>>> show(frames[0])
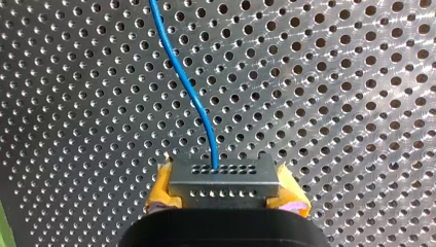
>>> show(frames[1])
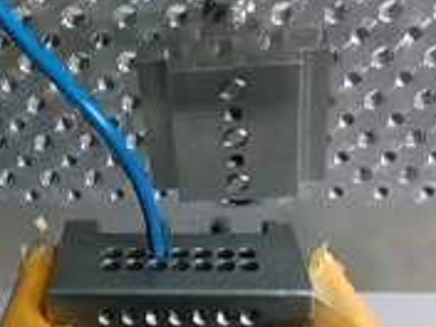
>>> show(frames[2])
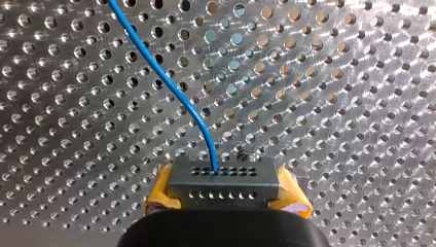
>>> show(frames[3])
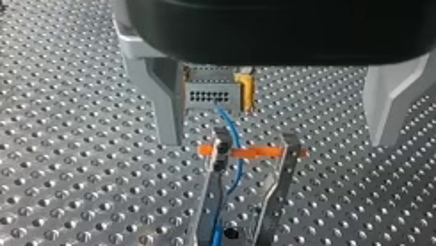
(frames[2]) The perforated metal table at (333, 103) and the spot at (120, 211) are 0.219 meters apart.
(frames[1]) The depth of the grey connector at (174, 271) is 0.130 meters.
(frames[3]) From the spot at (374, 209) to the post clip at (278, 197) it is 0.271 meters.
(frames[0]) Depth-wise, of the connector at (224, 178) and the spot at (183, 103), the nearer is the connector at (224, 178).
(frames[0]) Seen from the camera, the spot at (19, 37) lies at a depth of 0.319 meters.
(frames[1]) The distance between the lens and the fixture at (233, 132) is 0.182 meters.
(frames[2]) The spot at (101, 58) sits 0.244 meters from the camera.
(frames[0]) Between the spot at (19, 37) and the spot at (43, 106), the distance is 0.074 meters.
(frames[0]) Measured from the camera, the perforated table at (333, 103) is 0.282 meters away.
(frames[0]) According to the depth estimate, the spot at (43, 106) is 0.342 meters from the camera.
